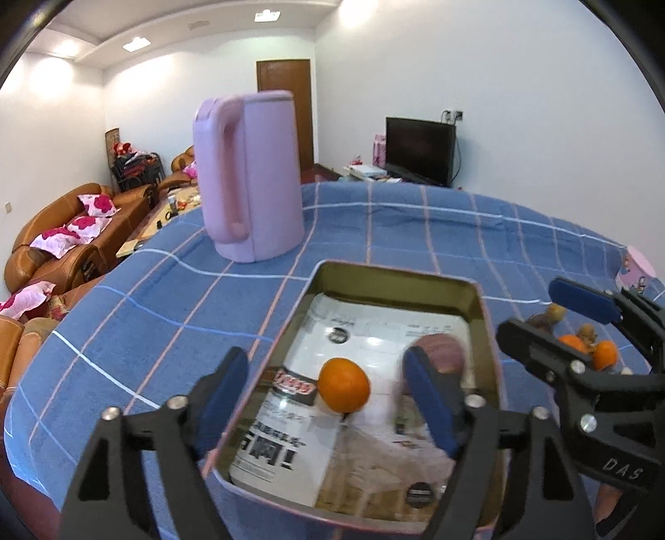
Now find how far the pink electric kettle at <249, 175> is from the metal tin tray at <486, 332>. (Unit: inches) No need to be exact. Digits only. 11
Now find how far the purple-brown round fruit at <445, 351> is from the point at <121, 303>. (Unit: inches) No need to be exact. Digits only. 12
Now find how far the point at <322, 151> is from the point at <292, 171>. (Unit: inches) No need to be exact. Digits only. 157
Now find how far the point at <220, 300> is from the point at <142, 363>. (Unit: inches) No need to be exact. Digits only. 4
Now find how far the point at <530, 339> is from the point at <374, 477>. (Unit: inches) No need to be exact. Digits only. 5
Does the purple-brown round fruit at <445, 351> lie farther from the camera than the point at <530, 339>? Yes
